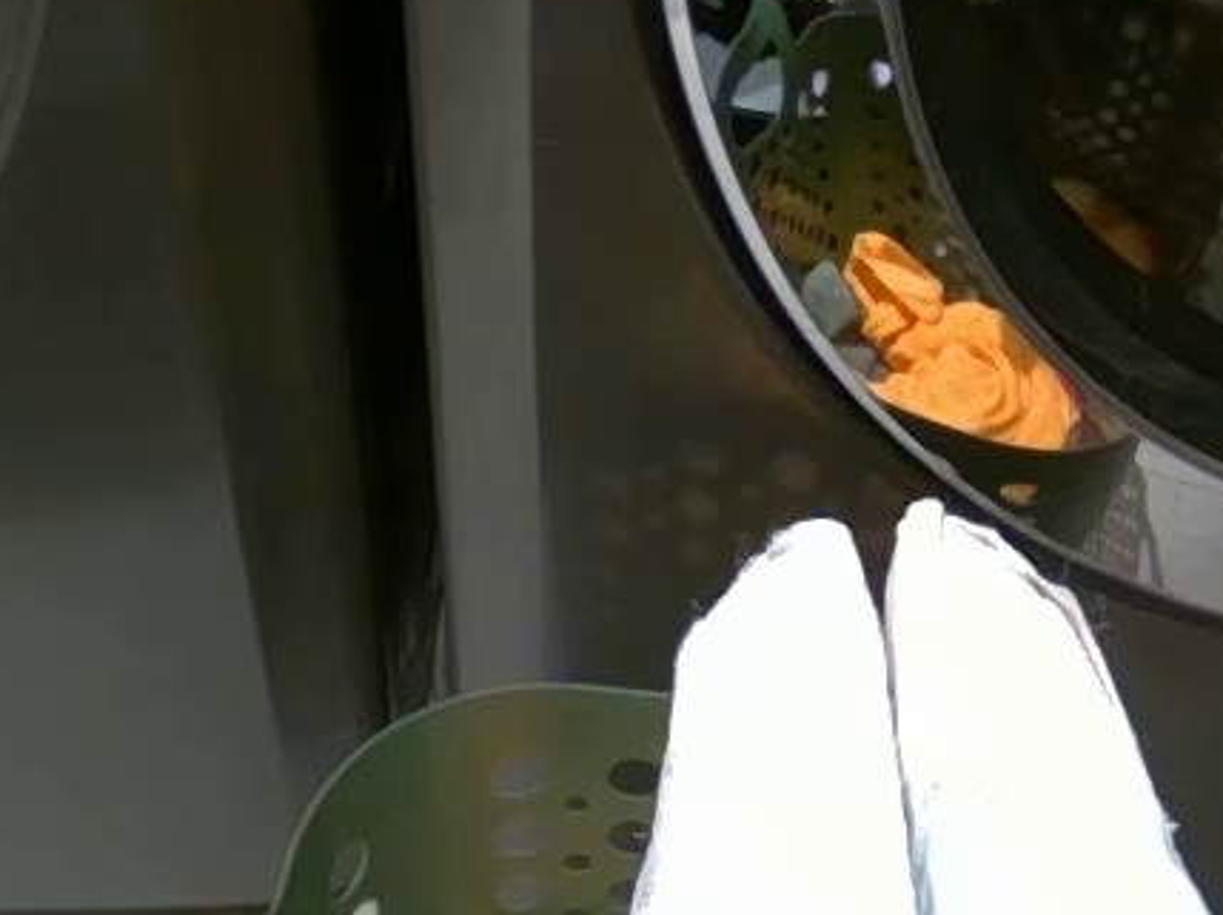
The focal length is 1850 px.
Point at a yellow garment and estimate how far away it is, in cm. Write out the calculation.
Location: (965, 377)
Edge pixels: (855, 296), (1068, 444)
Size in pixels = sqrt((1068 - 855)^2 + (444 - 296)^2) = 259 px
Physical size ≈ 8.5 cm
Distance = focal length * physical size / size in pixels = 1850 * 8.5 / 259 = 60.7 cm
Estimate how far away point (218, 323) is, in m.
0.624
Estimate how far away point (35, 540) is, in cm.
69.1
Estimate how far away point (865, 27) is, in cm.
49.5
